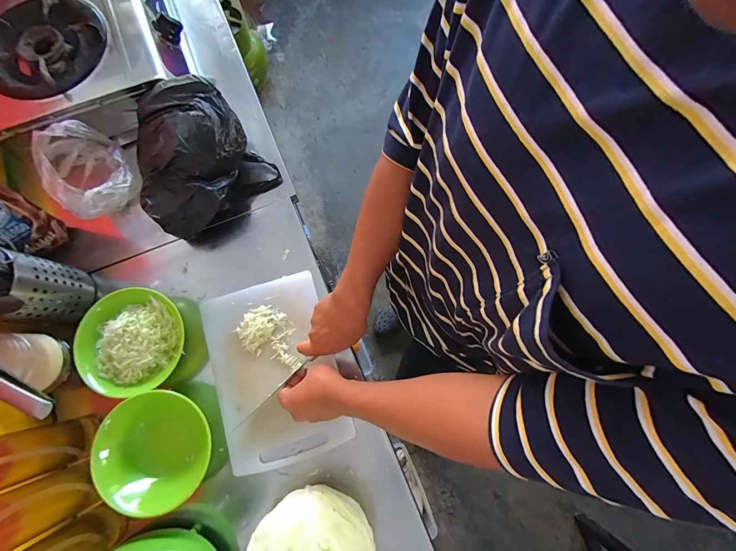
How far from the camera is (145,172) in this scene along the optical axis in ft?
1.80

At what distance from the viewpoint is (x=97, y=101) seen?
0.56 m

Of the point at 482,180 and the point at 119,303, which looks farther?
the point at 119,303

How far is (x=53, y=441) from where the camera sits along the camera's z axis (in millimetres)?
461

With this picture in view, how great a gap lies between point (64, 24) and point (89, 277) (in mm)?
441

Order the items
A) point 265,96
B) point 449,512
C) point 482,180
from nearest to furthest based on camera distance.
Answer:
1. point 482,180
2. point 449,512
3. point 265,96

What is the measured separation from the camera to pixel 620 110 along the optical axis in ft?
0.53

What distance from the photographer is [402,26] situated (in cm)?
167.7

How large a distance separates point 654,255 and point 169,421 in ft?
2.12

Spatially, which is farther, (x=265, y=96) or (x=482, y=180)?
(x=265, y=96)

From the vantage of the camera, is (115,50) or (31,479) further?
(115,50)

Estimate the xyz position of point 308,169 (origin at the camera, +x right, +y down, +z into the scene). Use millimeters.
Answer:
(-273, -484, 1472)

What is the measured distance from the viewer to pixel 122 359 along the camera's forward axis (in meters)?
0.52

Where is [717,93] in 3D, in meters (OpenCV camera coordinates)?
(0.146, -0.076, 0.135)

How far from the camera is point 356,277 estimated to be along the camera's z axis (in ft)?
1.44

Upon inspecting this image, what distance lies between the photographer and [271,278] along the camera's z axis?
597 mm

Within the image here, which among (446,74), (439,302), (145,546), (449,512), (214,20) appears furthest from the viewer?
(449,512)

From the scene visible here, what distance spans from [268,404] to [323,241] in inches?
37.72

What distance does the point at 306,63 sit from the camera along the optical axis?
1594 millimetres

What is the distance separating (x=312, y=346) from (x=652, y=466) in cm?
40.4

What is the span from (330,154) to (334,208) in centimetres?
26.2

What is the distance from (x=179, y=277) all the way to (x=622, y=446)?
0.65m

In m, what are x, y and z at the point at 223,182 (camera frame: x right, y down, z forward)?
(-0.254, -0.164, 0.567)
